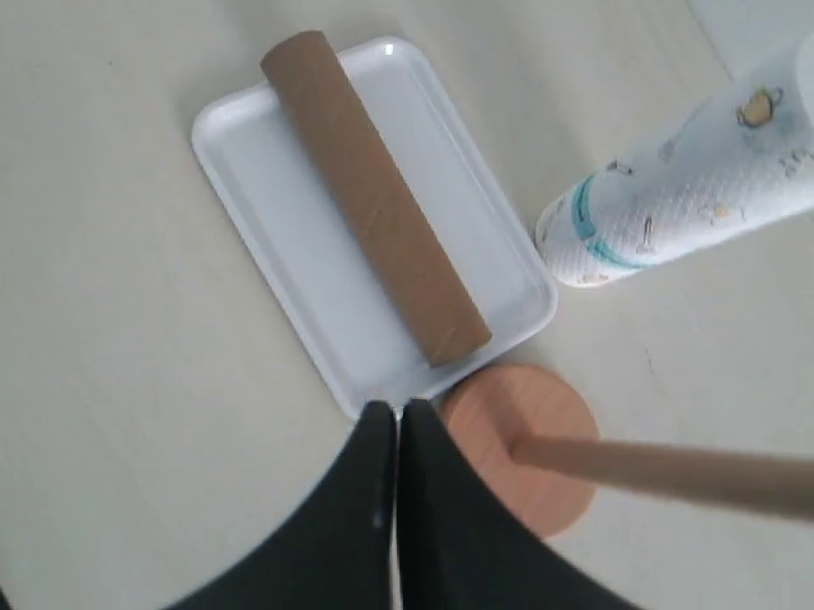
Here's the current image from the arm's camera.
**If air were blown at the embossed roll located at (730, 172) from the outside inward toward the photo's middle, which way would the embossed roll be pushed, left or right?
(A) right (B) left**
(B) left

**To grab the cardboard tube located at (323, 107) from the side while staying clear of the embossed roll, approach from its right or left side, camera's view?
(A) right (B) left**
(B) left

